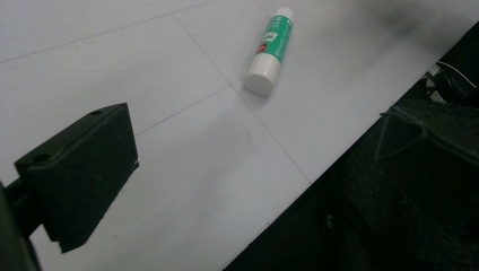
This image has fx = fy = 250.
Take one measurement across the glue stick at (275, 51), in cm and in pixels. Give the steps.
True size ≈ 2.3 cm
Edge pixels: (259, 46), (284, 54)
Apparent size = √((284 − 259)² + (54 − 46)²) = 26 px
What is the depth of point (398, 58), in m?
0.306
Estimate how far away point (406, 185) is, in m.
0.077
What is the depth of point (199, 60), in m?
0.216
